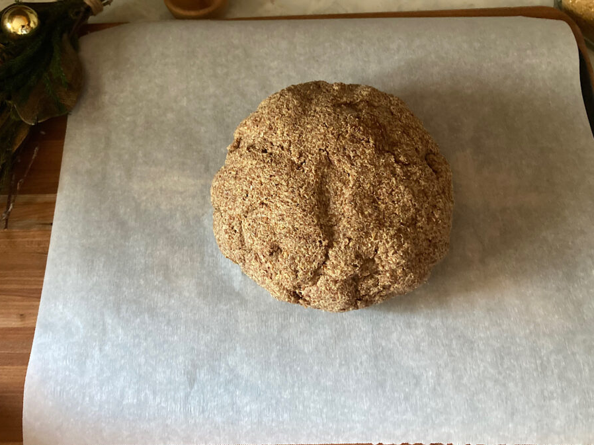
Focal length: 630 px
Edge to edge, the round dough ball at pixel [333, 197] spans 15 centimetres.
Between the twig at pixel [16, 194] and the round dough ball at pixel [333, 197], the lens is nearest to the round dough ball.
